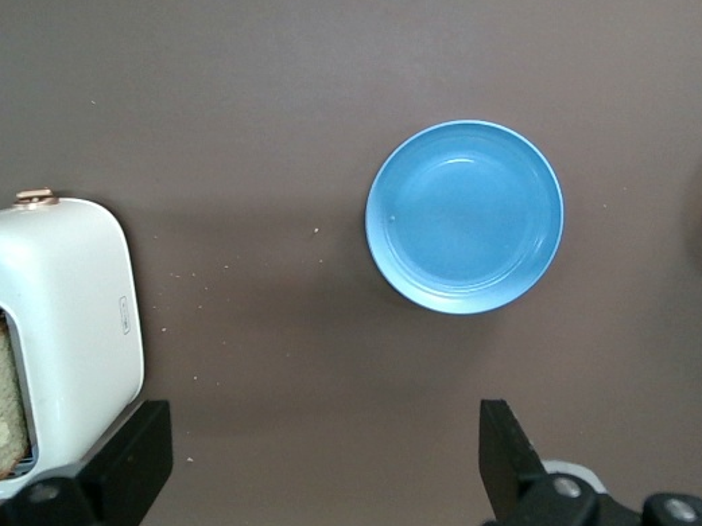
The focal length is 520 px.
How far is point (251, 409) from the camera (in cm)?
57.9
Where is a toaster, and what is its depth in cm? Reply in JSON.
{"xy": [59, 315], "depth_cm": 40.7}
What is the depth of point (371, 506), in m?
0.60
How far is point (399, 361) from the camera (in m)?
0.57
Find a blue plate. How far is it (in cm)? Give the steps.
Pixel: (466, 217)
Opposite edges: (365, 217), (563, 217)
Size in the image = 563 - 365 = 198 px
Physical size ≈ 19.8 cm
Depth = focal length · physical size / size in the image = 520 · 19.8 / 198 = 52.0 cm
